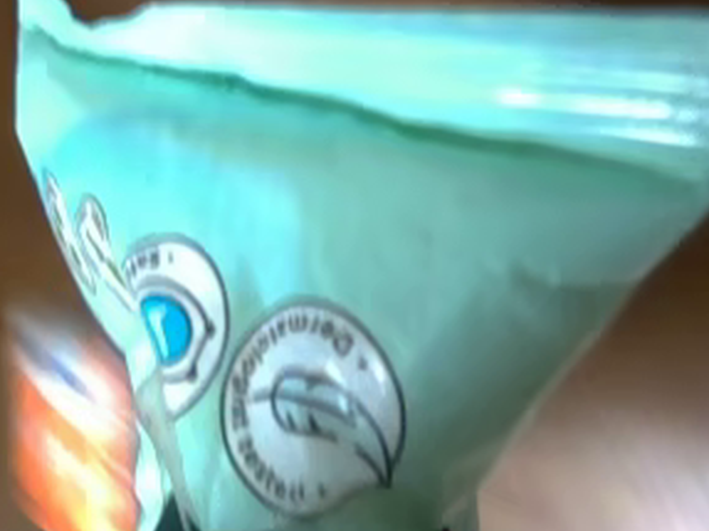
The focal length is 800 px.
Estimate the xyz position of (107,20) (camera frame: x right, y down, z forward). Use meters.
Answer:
(-0.081, -0.080, 0.252)

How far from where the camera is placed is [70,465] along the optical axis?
9.57 inches

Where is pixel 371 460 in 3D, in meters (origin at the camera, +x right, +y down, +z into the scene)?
(0.001, 0.016, 0.068)

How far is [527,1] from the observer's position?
16.1 cm

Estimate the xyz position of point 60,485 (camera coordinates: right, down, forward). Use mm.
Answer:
(-93, 69, 249)

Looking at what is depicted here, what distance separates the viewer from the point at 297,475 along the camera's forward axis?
0.219ft

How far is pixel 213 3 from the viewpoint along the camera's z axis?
8.61 inches

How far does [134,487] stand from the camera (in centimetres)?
23.1

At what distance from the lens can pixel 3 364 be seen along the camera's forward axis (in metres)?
0.329

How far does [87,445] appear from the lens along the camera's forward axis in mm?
235

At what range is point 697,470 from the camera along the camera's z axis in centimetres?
15.4

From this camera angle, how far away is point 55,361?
0.243 meters

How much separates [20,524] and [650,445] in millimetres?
276
